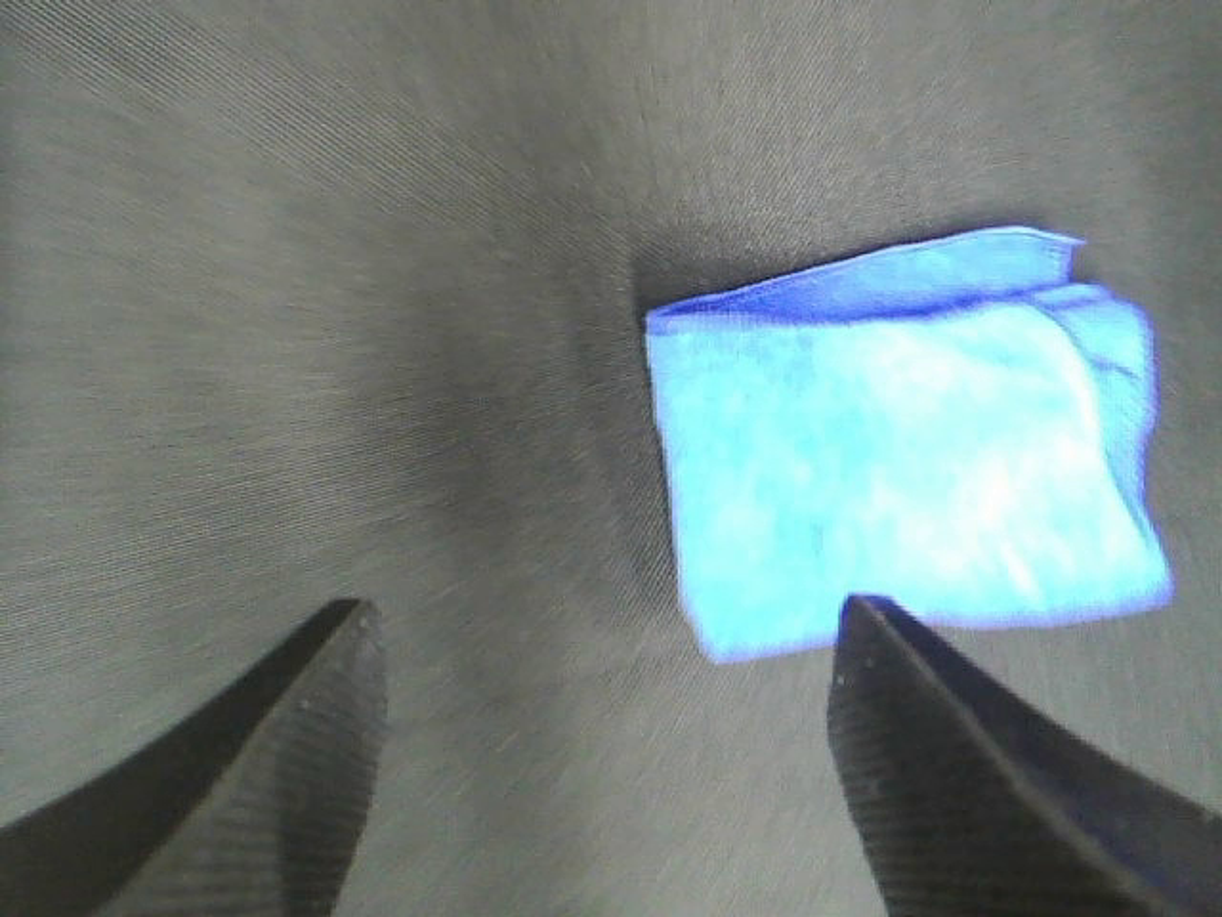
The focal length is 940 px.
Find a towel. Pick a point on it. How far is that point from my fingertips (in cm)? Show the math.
Where the fingertips would meet: pixel (607, 664), depth ~ 12.1 cm
Towel: pixel (913, 425), depth ~ 30.7 cm
Forward = object depth - fingertip depth = 30.7 - 12.1 = 18.6 cm
Right of the fingertips ~ 9.9 cm
Down from the fingertips ~ -2.9 cm
Distance = sqrt(forward**2 + right**2 + down**2) = sqrt(18.6**2 + 9.9**2 + (-2.9)**2) = 21.3 cm
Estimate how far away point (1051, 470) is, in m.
0.316
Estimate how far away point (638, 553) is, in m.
0.344
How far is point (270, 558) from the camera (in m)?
0.326
